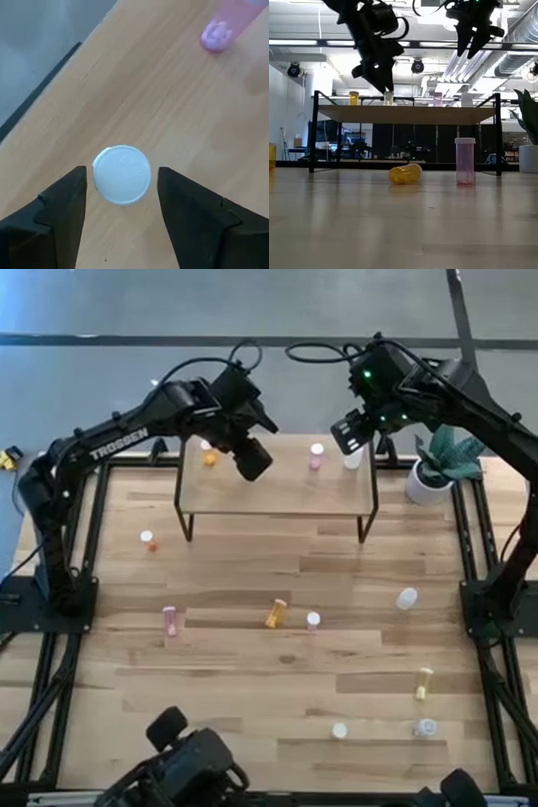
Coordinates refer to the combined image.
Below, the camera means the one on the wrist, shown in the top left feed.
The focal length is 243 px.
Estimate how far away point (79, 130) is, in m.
0.172
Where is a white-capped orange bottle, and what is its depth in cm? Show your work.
Pixel: (121, 173)
Endpoints: (118, 145), (125, 204)
Size in pixels = sqrt((125 - 118)^2 + (204 - 145)^2) = 59 px
Real size: about 2.6 cm
Distance from the camera = focal length * real size / size in pixels = 243 * 2.6 / 59 = 10.7 cm
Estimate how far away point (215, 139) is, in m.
0.165
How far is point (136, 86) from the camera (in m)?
0.173
